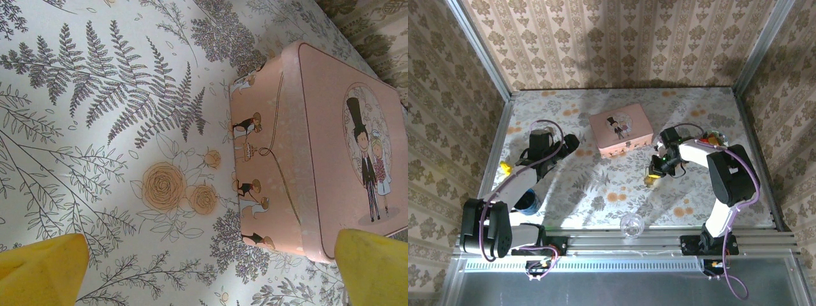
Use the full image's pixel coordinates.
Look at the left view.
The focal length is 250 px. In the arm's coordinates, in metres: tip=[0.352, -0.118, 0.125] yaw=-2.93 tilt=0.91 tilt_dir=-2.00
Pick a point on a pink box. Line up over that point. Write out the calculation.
Pink box: pixel (318, 146)
Where the gripper would land: (117, 230)
Gap right in the picture ≈ 0.125 m
Gap up in the picture ≈ 0.061 m
Picture right, in the arm's axes = (cos(yaw), sin(yaw)) = (cos(-2.93), sin(-2.93)) = (-0.978, -0.210)
Picture up, in the arm's axes = (-sin(yaw), cos(yaw)) = (0.210, -0.978)
Move = gap right · picture right + gap up · picture up = 0.125 · (-0.978, -0.210) + 0.061 · (0.210, -0.978) = (-0.109, -0.086) m
New position = tip + move = (0.352, -0.118) + (-0.109, -0.086) = (0.243, -0.204) m
Distance to move = √((-0.109)² + (-0.086)²) = 0.139 m
Lined up to begin with (within 0.02 m)? 0.139 ≥ 0.02, so no
